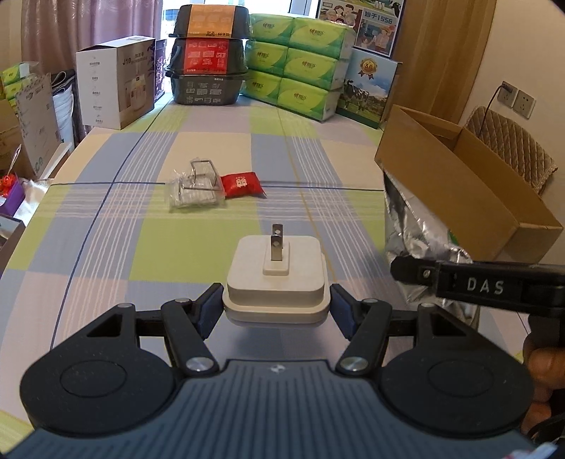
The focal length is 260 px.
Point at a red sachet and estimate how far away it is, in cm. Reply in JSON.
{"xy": [242, 184], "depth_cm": 35.9}
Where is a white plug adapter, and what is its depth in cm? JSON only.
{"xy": [275, 279], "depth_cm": 13.0}
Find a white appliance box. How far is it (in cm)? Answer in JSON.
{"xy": [117, 81], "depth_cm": 38.5}
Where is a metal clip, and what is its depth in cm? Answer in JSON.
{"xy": [196, 189], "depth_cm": 32.8}
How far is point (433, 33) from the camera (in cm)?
60.5
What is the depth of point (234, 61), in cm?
53.8
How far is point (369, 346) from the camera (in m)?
0.068
